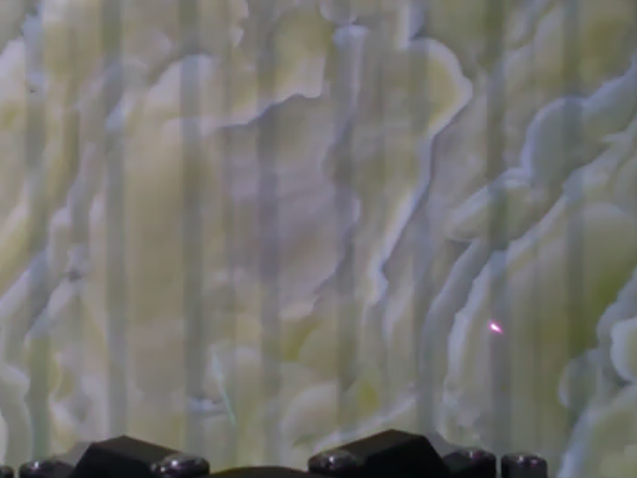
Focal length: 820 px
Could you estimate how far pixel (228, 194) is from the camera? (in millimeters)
421 mm
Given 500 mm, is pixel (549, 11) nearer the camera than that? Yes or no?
yes
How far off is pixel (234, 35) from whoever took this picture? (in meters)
0.419 m
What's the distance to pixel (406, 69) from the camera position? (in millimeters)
426 mm
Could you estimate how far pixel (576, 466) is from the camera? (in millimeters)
440 mm
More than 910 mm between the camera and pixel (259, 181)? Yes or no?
no
